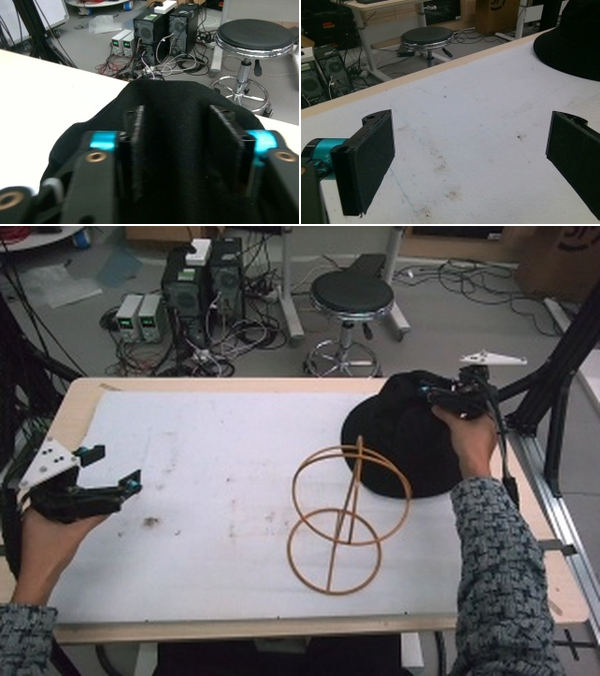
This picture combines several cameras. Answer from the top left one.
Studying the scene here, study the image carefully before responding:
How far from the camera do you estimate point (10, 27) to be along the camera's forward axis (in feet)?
5.580

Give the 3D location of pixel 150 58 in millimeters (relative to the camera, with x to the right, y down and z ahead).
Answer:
(13, -425, 1606)

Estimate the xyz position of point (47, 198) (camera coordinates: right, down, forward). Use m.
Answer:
(-0.031, 0.026, 0.062)

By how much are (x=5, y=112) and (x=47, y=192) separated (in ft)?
1.160

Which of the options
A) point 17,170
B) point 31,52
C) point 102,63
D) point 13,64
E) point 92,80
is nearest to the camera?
point 17,170

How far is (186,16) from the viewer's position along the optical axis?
4.722 ft

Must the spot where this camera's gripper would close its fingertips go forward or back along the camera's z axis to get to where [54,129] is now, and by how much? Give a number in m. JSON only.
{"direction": "forward", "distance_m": 0.193}

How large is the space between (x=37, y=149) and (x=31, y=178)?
0.153 ft

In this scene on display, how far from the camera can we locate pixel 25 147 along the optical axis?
28.6cm

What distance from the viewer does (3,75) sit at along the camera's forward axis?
435 millimetres

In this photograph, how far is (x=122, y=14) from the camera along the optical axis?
2576 mm

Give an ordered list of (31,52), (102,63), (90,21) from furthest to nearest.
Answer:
(90,21) > (102,63) > (31,52)

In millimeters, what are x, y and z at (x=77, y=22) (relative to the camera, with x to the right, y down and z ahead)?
(-875, -1081, 2472)

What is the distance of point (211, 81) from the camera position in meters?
1.453

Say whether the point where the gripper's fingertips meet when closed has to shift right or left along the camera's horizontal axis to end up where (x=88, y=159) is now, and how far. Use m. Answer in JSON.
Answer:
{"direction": "left", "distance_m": 0.033}

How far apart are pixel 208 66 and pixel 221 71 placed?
122 mm

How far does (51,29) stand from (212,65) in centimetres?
182.8

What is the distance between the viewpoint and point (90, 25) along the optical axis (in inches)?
92.70

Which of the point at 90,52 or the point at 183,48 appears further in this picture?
the point at 90,52

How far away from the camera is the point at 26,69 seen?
446 mm

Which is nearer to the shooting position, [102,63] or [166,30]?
[166,30]

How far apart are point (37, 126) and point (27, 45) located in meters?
1.942

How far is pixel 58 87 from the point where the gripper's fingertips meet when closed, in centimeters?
33.1

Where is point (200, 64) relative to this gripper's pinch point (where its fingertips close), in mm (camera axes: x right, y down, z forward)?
(395, -385, 1493)

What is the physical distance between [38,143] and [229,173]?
11.01 inches

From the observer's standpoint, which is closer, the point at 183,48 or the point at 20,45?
the point at 183,48

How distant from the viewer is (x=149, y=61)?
1628 mm
